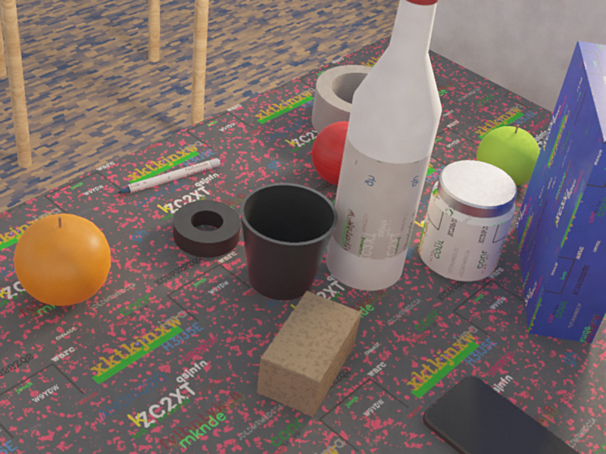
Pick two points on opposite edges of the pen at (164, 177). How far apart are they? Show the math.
Real span ≈ 11.7 cm
Opposite edges: (118, 192), (219, 161)
Span in pixels = √((219 - 118)² + (192 - 161)²) = 106 px
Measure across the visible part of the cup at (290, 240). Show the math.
Real span ≈ 7.9 cm
Opposite edges: (244, 246), (331, 235)
Span in pixels = √((331 - 244)² + (246 - 235)²) = 88 px
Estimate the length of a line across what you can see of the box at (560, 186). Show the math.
Real span ≈ 23.4 cm
Opposite edges: (560, 89), (560, 337)
Span in pixels = 337 - 89 = 248 px
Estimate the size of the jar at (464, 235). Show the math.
Real span ≈ 11.6 cm
Opposite edges: (453, 279), (483, 163)
Span in pixels = √((483 - 453)² + (279 - 163)²) = 120 px
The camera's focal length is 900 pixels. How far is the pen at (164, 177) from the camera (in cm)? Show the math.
Distance = focal length × real span / span in pixels = 900 × 11.7 / 106 = 99.3 cm
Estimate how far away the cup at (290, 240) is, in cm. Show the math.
Distance = focal length × real span / span in pixels = 900 × 7.9 / 88 = 80.8 cm
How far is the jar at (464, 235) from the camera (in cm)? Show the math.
Distance = focal length × real span / span in pixels = 900 × 11.6 / 120 = 87.0 cm
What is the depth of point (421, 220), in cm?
95.1
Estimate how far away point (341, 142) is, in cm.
93.9
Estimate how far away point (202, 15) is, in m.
1.854
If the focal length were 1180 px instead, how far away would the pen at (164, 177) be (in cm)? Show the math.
Distance = focal length × real span / span in pixels = 1180 × 11.7 / 106 = 130.2 cm
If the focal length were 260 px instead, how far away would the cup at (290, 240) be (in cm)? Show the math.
Distance = focal length × real span / span in pixels = 260 × 7.9 / 88 = 23.3 cm
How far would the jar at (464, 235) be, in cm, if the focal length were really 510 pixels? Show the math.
Distance = focal length × real span / span in pixels = 510 × 11.6 / 120 = 49.3 cm
